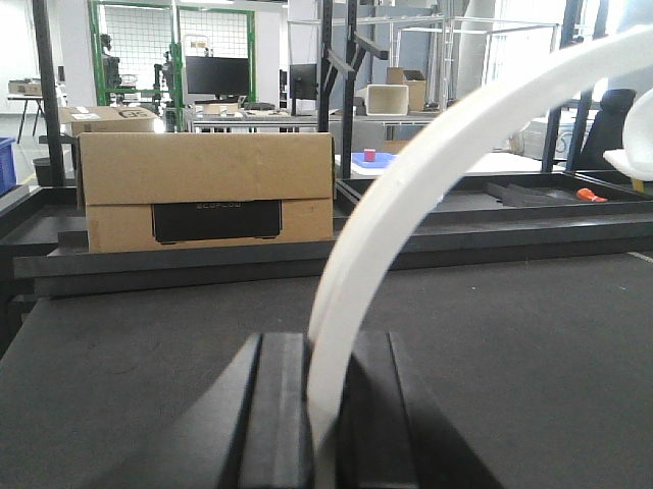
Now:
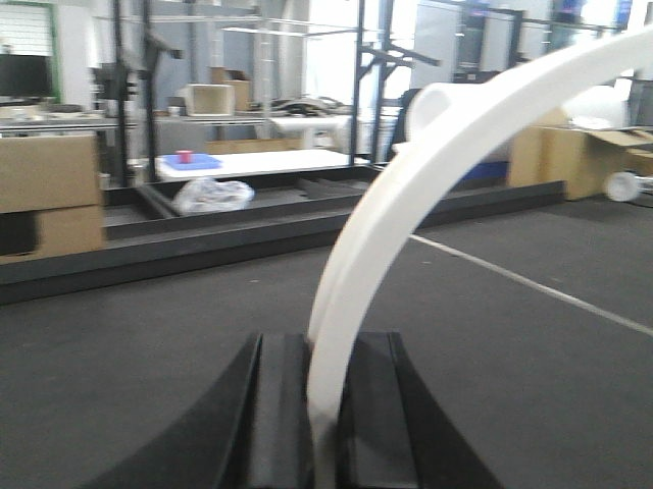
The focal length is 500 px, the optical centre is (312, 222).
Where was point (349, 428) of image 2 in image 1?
on the gripper
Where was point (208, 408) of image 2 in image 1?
on the gripper
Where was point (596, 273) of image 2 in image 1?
out of view
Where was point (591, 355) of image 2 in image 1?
out of view
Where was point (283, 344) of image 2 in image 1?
on the gripper
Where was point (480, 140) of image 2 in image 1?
moved
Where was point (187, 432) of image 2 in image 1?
on the gripper
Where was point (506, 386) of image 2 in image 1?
[641, 420]
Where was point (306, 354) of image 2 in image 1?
on the gripper
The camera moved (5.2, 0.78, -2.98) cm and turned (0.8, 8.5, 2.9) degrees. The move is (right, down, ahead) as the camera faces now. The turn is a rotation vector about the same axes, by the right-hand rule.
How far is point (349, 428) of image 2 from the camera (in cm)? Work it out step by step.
Same point in image 1: it moves with the camera, so can't triangulate
Depth by eye ~ 7.9 cm
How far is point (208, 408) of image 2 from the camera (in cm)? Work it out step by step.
Same point in image 1: it moves with the camera, so can't triangulate
Depth by eye ~ 8.0 cm
